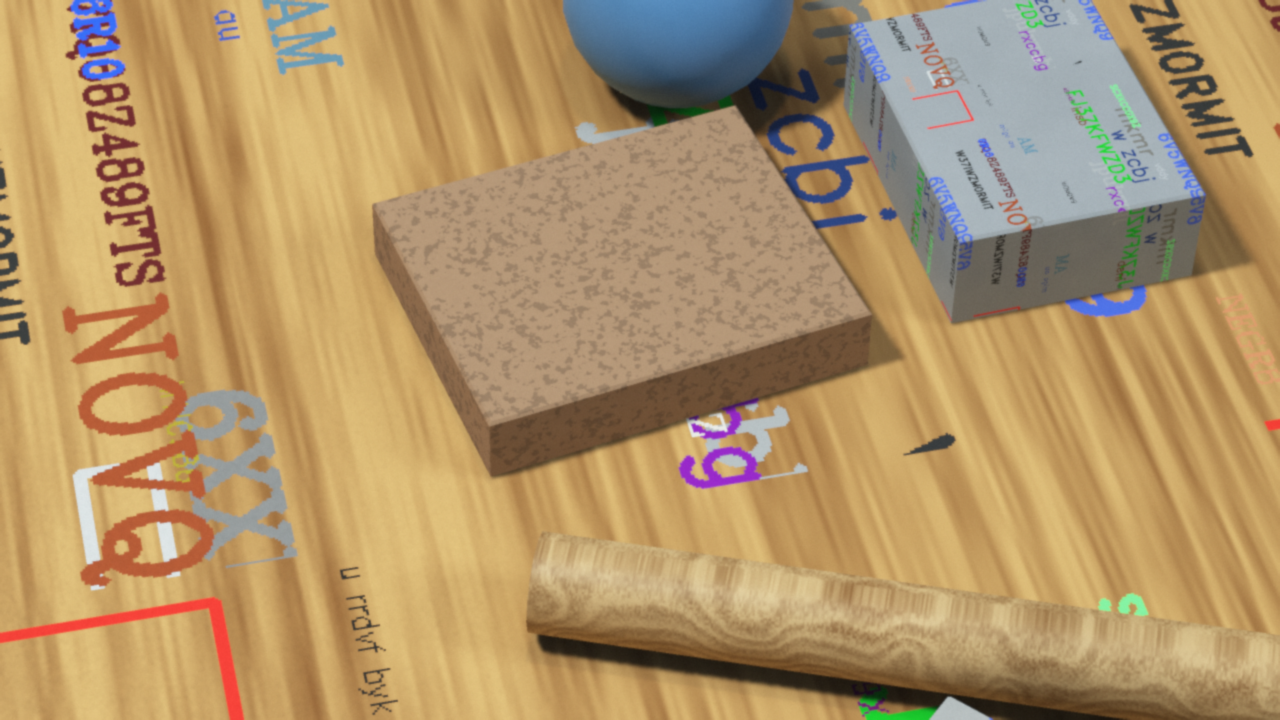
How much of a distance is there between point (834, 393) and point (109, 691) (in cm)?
20.2

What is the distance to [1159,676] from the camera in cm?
78.8

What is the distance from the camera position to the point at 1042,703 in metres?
0.797

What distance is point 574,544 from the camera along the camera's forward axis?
80.9cm

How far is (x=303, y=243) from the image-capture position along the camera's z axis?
91.6 cm

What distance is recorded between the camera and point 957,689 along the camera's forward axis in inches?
31.45

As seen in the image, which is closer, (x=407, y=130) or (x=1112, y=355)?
(x=1112, y=355)

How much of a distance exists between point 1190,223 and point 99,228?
0.952ft

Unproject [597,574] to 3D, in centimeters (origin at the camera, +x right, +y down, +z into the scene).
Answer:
(-1.0, 5.0, 80.3)

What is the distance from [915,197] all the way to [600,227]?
8.5 cm

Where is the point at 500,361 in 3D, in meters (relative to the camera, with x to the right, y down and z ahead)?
(-0.035, 0.000, 0.858)

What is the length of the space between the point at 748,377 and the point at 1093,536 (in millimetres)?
96

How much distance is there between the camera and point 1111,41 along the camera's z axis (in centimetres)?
93.0

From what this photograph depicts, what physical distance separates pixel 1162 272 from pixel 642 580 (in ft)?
0.617

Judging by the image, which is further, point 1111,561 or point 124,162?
point 124,162

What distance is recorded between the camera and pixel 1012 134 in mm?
904

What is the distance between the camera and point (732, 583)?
80.1 centimetres

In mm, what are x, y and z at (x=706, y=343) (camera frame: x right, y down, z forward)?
(17, -4, 863)

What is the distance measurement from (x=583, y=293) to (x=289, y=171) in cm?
10.7

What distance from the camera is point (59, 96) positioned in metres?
0.955
